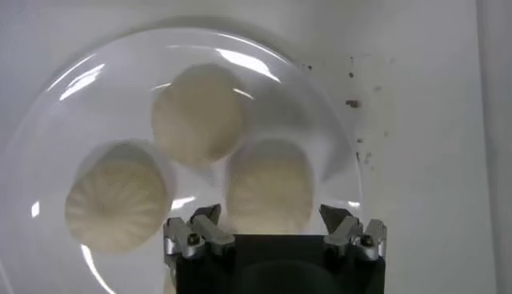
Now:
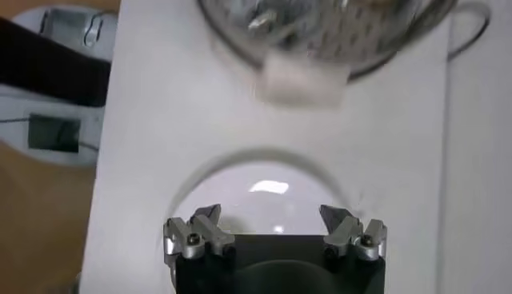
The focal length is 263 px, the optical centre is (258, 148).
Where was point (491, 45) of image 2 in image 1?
out of view
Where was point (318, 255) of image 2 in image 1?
on the gripper
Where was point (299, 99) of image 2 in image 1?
out of view
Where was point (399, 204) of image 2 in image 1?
[391, 105]
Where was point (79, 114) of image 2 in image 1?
out of view
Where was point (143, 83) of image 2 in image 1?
out of view
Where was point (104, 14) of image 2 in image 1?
out of view
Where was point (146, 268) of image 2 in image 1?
out of view
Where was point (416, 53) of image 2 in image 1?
out of view
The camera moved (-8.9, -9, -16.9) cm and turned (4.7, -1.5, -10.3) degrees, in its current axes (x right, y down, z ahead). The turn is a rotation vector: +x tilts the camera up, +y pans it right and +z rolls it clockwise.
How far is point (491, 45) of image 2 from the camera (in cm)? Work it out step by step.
In image 1: out of view, so can't triangulate
Estimated depth ≈ 45.9 cm
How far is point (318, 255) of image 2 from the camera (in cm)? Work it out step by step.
In image 1: it moves with the camera, so can't triangulate
Estimated depth ≈ 14.6 cm
